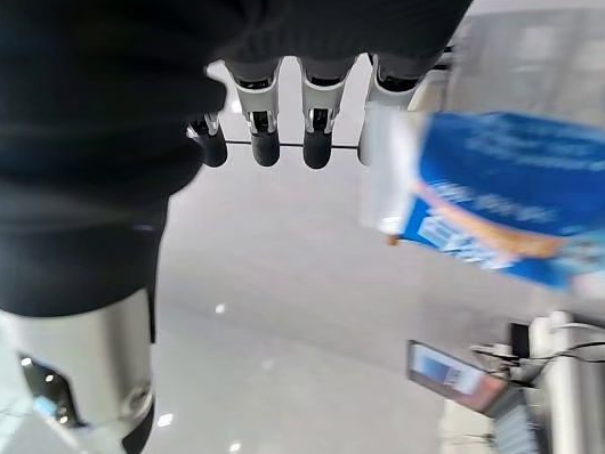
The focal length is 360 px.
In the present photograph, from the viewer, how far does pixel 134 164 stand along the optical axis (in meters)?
0.07

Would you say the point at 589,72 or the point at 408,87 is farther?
the point at 589,72

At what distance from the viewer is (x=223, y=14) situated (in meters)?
0.07

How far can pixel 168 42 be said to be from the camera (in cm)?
5.8

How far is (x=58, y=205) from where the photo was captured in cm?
6.1

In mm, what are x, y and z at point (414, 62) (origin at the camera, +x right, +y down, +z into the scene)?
(26, -38, 87)

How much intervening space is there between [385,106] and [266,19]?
0.253 feet

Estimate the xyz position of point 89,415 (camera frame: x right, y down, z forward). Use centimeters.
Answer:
(-7.3, 6.5, 11.7)

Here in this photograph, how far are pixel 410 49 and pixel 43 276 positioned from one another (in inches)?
3.75

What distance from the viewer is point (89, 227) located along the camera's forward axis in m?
0.08

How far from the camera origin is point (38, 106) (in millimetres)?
50

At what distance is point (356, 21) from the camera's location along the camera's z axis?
73 mm

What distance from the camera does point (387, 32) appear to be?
7.4 cm

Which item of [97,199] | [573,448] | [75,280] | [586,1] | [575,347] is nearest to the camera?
[97,199]

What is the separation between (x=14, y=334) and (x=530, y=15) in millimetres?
492

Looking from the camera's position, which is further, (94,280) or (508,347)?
(508,347)

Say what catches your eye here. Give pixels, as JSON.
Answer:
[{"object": "blue tube", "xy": [511, 201]}]

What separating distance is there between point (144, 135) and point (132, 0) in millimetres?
22
